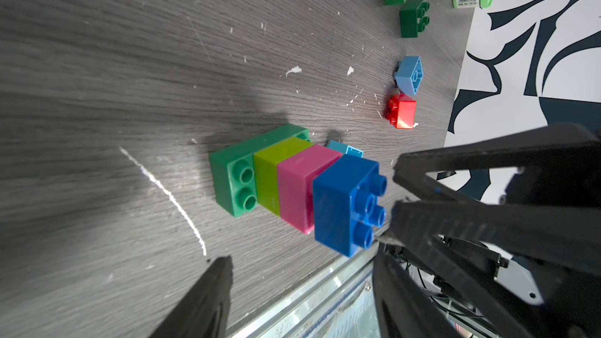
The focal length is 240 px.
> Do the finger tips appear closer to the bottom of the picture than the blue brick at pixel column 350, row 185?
yes
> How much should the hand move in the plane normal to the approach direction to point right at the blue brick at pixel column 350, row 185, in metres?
0.021 to the right, 0.025 up
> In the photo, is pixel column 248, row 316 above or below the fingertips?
below
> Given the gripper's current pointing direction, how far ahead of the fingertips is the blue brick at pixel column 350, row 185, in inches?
0.7
